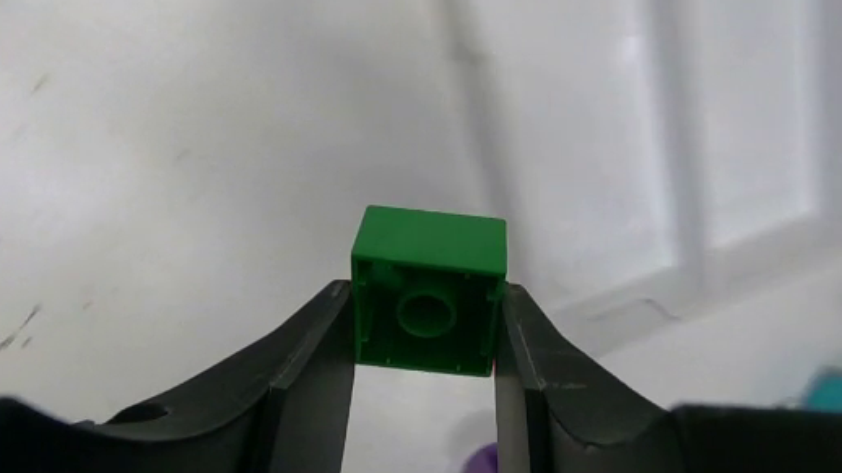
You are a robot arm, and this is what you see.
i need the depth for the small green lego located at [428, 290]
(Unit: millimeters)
138

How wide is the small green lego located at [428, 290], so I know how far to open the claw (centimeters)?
3.2

